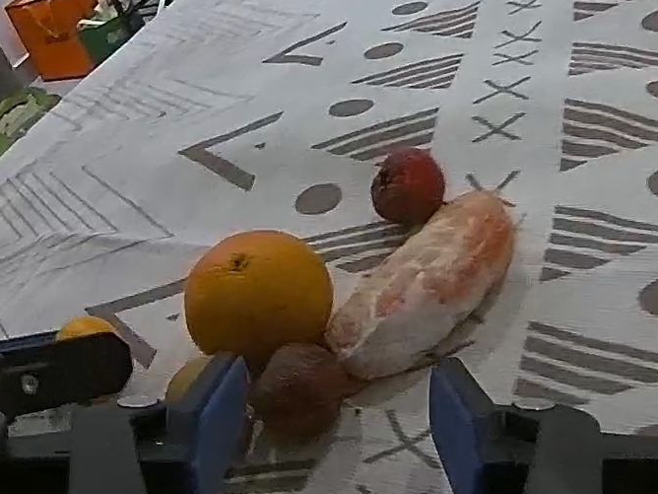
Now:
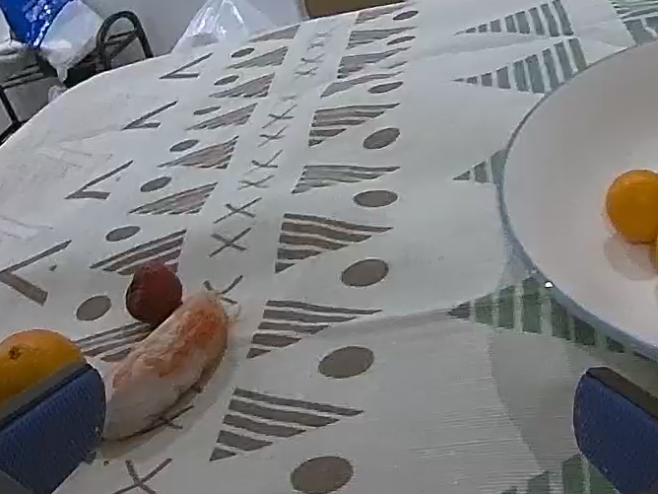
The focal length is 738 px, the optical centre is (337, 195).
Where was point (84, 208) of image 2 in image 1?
[290, 75]
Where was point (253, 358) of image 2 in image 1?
[549, 281]
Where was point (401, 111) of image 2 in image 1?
out of view
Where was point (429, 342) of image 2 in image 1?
out of view
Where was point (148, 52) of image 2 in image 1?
out of view
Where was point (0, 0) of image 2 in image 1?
out of view
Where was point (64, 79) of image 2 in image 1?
out of view
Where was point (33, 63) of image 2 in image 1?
out of view
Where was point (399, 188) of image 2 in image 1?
out of view
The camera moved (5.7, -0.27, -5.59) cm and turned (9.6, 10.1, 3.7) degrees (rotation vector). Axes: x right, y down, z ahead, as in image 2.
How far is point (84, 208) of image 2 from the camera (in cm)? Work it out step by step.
In image 1: (290, 75)
Lens distortion: too large to triangulate
Depth by eye: about 39.6 cm
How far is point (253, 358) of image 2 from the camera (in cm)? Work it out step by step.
In image 1: (549, 281)
Lens distortion: too large to triangulate
Depth by eye: about 26.2 cm
